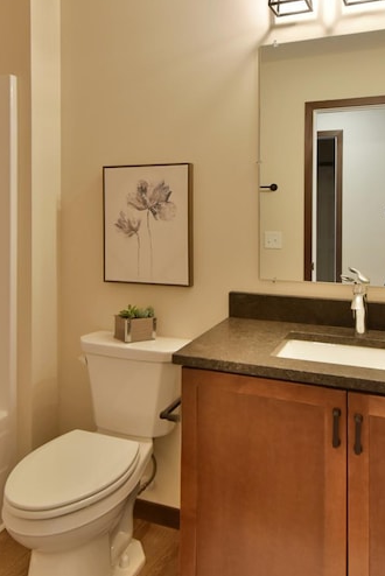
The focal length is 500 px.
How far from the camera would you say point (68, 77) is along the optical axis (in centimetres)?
225

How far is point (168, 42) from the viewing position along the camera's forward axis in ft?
6.62

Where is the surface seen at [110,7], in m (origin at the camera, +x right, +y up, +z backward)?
(-0.37, 1.27, -2.11)

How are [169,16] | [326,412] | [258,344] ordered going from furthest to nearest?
[169,16] > [258,344] > [326,412]

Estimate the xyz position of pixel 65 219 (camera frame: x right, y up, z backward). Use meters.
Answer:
(-0.61, 0.34, -2.37)

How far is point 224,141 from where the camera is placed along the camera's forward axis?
1.99 m

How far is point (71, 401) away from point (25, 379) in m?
0.26

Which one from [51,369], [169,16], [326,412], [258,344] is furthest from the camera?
[51,369]

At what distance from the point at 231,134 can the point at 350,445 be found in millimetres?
1218

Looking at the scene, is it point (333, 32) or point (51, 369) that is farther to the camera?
point (51, 369)

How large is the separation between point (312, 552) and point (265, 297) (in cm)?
85

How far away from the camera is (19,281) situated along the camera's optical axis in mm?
2255

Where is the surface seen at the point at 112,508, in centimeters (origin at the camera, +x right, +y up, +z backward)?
(-26, -71, -175)

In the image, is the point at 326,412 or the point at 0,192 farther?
the point at 0,192

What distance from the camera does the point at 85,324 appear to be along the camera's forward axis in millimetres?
2383

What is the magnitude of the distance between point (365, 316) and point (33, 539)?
1292mm

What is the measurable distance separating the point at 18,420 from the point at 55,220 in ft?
3.00

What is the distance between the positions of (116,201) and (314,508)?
4.62ft

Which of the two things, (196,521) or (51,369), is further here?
(51,369)

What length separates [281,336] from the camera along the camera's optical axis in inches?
70.2

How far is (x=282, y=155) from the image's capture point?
1.89 m

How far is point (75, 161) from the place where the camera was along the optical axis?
230 centimetres

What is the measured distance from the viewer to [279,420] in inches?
56.9
